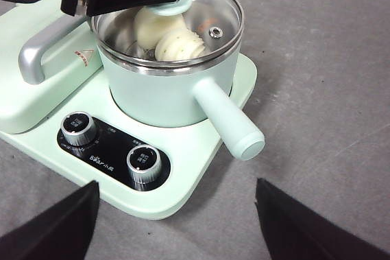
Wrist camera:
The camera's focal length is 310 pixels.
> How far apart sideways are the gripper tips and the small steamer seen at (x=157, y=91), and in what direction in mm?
Left by 19 mm.
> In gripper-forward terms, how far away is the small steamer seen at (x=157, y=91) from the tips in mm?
About 182 mm.
